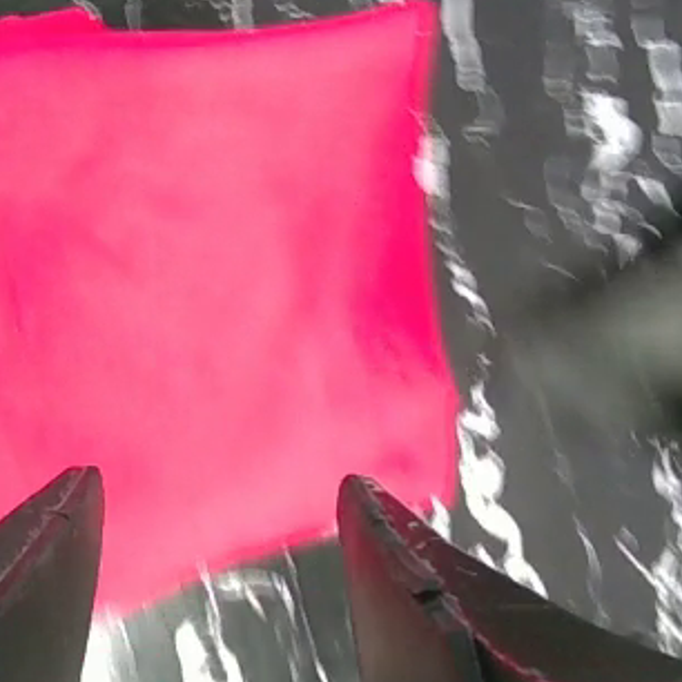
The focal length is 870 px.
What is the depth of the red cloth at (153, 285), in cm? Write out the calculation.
Real size: about 20.6 cm
Endpoints: (139, 34), (172, 590)
Apparent size = sqrt((172 - 139)^2 + (590 - 34)^2) = 557 px
Distance = focal length * real size / apparent size = 870 * 20.6 / 557 = 32.2 cm
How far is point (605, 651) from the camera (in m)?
0.073
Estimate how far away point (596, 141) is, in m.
0.460
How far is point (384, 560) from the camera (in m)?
0.106
